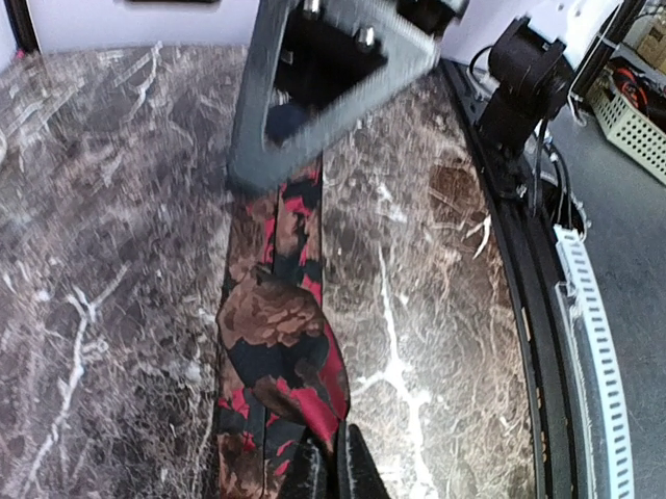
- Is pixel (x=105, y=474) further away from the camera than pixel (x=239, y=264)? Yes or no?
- no
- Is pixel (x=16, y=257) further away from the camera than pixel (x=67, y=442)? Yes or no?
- yes
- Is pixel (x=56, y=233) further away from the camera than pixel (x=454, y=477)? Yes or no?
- yes
